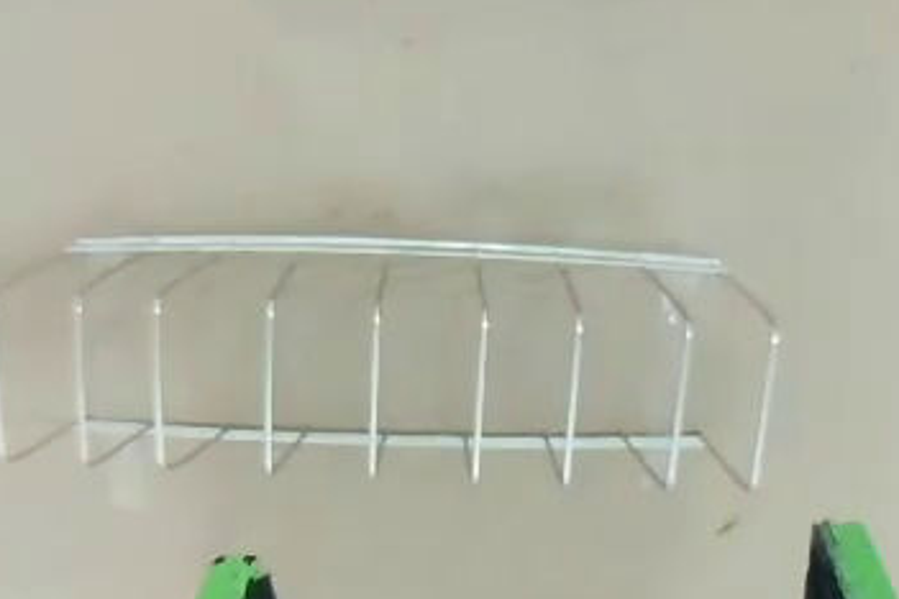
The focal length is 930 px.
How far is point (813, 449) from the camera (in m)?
0.456
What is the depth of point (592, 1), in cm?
39.5
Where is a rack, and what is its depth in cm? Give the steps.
Position in the image: (572, 308)
Edge pixels: (376, 473), (385, 238)
Size in the image = √((385 - 376)² + (473 - 238)²) = 235 px
True size ≈ 11.0 cm
Depth = focal length · true size / size in the image = 930 · 11.0 / 235 = 43.5 cm
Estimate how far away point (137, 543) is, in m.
0.430
